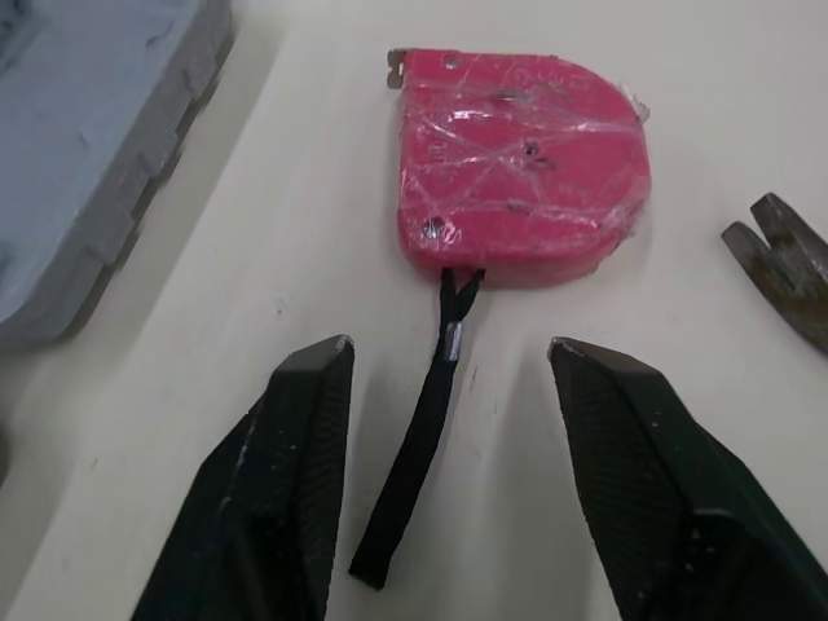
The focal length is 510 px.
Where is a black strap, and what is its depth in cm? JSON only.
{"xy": [397, 498], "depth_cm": 10.4}
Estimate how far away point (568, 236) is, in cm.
11.1
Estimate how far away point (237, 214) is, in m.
0.131
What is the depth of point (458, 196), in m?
0.116
